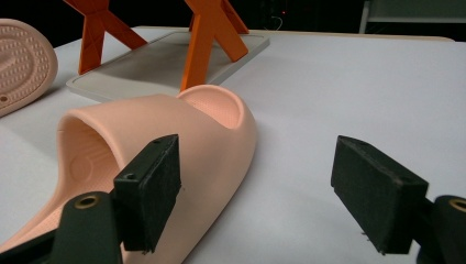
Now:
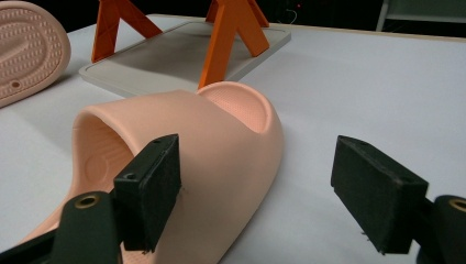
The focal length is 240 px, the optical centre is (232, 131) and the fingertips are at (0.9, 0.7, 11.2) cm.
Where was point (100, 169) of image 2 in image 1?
[85, 169]
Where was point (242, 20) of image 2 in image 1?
[219, 28]
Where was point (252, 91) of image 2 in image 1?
[227, 92]
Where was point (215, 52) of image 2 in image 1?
[194, 59]
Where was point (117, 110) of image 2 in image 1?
[98, 113]
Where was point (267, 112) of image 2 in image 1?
[240, 110]
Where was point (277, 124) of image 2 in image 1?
[250, 121]
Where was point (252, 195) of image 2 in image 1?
[225, 184]
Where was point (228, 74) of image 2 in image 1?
[208, 79]
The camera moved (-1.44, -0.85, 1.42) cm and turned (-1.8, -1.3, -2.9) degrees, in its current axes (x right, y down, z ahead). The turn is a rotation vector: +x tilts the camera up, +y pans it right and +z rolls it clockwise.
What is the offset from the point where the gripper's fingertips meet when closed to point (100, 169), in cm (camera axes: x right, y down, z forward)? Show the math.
Match in image 1: (85, 169)
Lens distortion: small, but there's too little parallax to triangulate reliably
Depth ≈ 15.6 cm
Right of the camera = (x - centre x) * depth / focal length = (100 - 232) * 15.6 / 240 = -8.6 cm
Down from the camera = (y - centre y) * depth / focal length = (169 - 131) * 15.6 / 240 = 2.5 cm
Offset = (right, down, depth) - fingertips = (-8.6, 2.5, 15.6) - (0.9, 0.7, 11.2) = (-9.5, 1.8, 4.4) cm
Between the fingers? no
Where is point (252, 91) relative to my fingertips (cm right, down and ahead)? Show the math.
Match in image 1: (227, 92)
Lens distortion: small
Corrected for the turn = (227, 92) rotated by (1.8, 1.3, 2.9) degrees = (235, 84)
Shift in x = 235 - 252 = -17 px
Pixels from centre = 235 - 232 = 3 px
Depth = (focal length * move right - pixels from centre * move ahead) / shift = (240 * (-1.44) - 3 * 1.42) / (-17) = (-345.6 - 4.26) / (-17) = -349.86 / (-17) = 20.6 cm
Right of the camera = (x - centre x) * depth / focal length = (252 - 232) * 20.6 / 240 = 1.7 cm
Down from the camera = (y - centre y) * depth / focal length = (91 - 131) * 20.6 / 240 = -3.4 cm
Offset = (right, down, depth) - fingertips = (1.7, -3.4, 20.6) - (0.9, 0.7, 11.2) = (0.8, -4.1, 9.4) cm
Between the fingers? no
